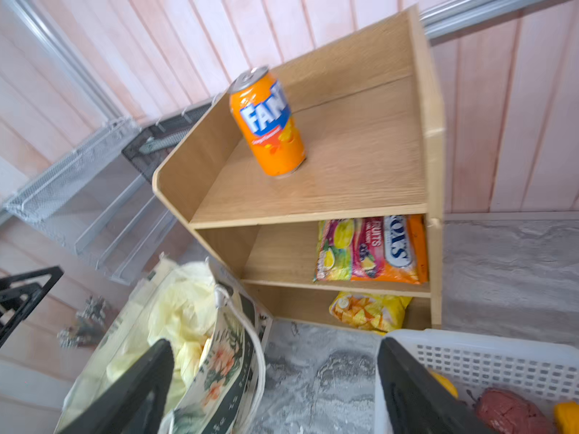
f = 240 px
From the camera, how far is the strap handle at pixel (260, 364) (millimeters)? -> 422 millimeters
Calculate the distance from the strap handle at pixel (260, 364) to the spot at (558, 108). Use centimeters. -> 61.2 centimeters
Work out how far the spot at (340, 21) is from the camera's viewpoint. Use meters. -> 0.410 meters
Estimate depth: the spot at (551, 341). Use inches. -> 15.0 inches
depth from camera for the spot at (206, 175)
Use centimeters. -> 38.8 centimeters
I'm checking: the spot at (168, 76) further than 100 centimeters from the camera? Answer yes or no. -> no
